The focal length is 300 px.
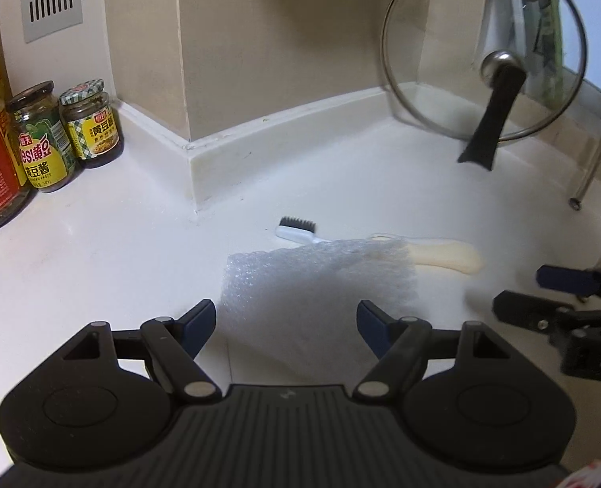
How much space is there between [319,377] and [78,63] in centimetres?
43.1

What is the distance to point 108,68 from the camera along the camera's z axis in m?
0.278

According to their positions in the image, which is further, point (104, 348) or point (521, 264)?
point (521, 264)

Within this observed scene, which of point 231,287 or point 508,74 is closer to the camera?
point 231,287

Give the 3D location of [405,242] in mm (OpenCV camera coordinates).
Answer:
(82, -1, 222)

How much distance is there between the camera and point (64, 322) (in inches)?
6.13

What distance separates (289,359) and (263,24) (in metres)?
0.252

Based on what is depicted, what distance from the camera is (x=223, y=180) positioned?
246 mm

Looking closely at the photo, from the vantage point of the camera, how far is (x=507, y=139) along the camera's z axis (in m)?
0.393

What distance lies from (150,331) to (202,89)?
18.5cm

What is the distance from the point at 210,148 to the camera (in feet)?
0.721

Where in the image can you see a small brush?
[297,230]

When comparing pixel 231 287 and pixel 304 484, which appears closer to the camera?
pixel 304 484

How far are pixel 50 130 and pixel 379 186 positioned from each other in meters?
0.367

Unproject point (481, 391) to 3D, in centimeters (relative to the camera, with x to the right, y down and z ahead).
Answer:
(4.3, 3.5, 5.4)

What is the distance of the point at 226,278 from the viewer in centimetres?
20.0

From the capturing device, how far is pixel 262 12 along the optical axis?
0.185 m

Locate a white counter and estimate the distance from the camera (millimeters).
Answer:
(96, 259), 198 millimeters

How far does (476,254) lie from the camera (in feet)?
0.734
